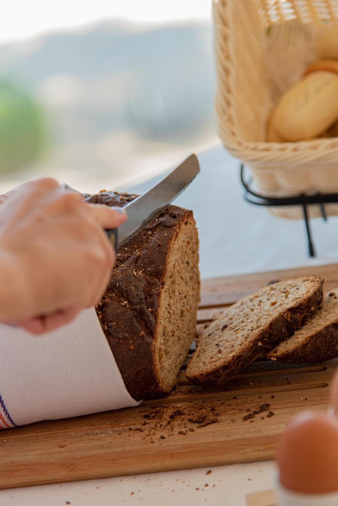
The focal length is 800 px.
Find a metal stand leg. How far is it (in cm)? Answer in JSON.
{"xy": [308, 231], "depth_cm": 72.8}
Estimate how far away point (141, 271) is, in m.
0.509
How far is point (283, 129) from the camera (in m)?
0.682
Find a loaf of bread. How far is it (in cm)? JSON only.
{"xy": [152, 300], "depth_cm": 50.3}
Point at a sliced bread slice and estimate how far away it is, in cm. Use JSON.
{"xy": [253, 328], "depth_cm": 52.5}
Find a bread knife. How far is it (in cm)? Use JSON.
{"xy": [151, 201], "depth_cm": 50.6}
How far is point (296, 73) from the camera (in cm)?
76.3
